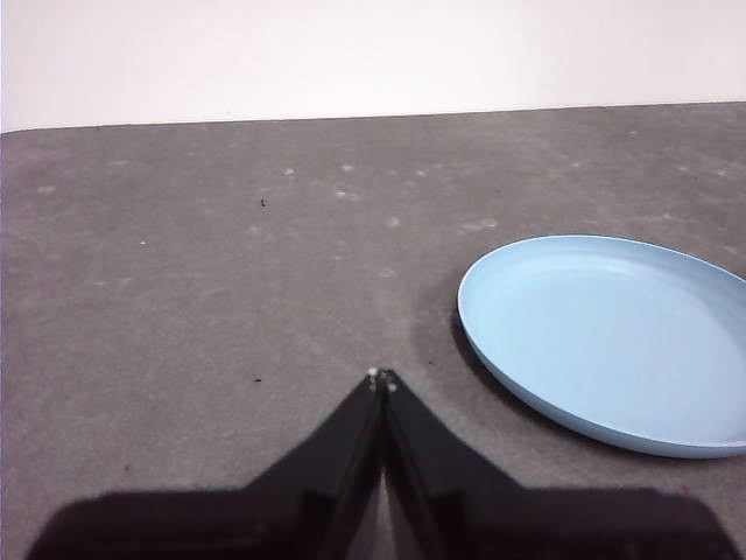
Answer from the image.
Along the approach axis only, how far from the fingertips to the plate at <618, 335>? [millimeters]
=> Still 187 millimeters.
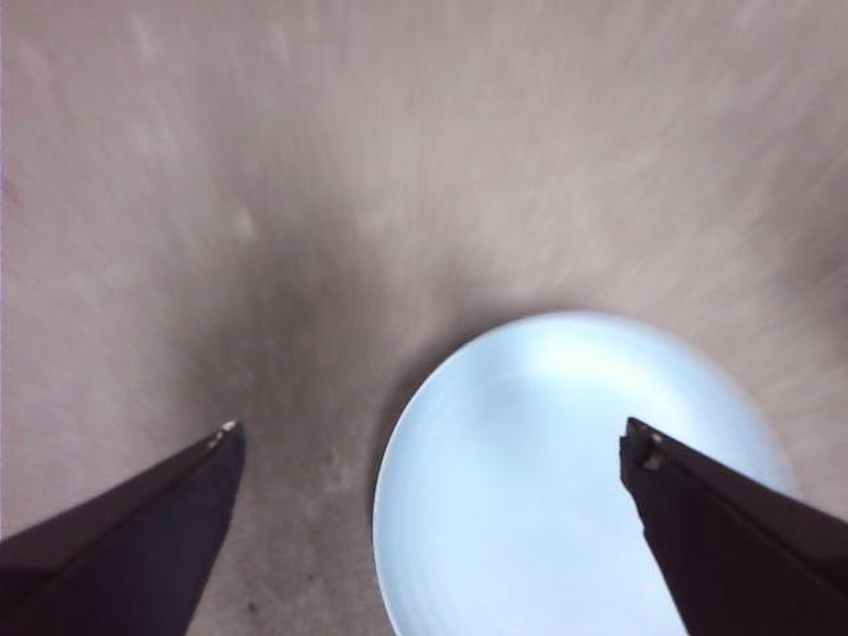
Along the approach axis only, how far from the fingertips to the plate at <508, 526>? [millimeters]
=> Still 132 millimeters.
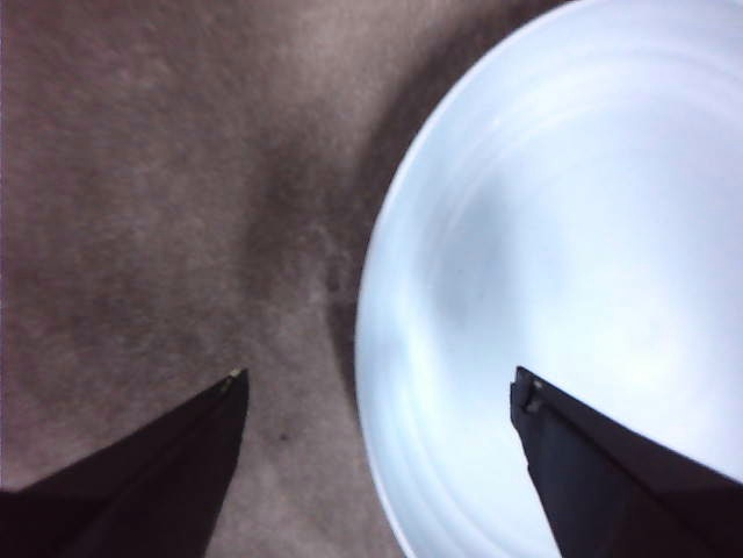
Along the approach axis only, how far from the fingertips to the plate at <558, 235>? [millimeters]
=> Still 52 millimeters.
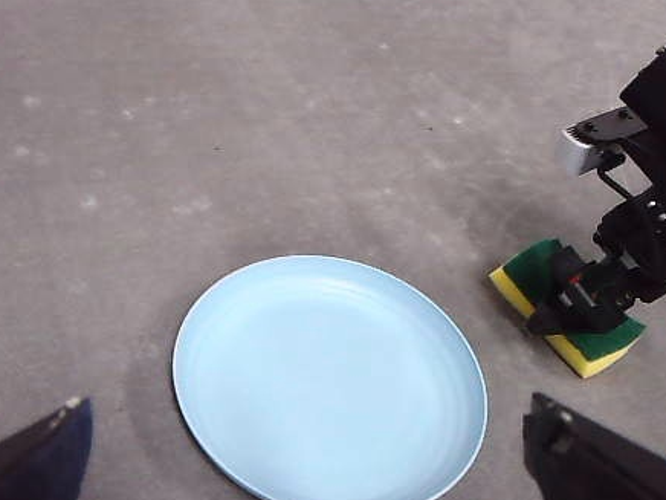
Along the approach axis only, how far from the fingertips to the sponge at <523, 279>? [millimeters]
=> Still 373 millimeters.
